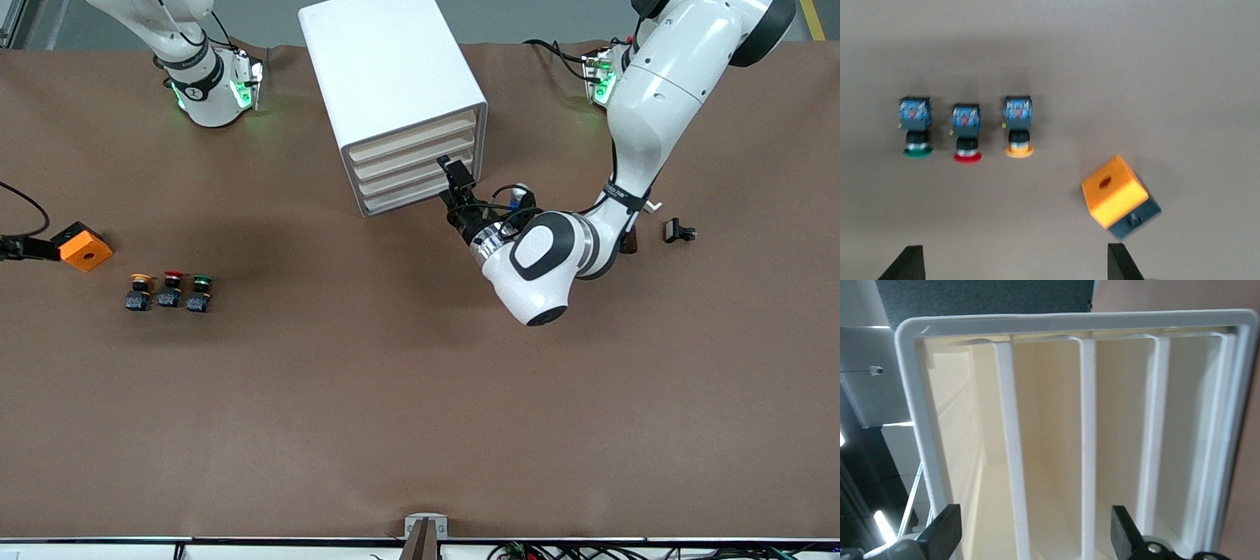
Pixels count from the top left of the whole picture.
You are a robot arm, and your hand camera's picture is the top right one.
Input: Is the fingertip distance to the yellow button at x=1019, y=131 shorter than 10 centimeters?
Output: Nope.
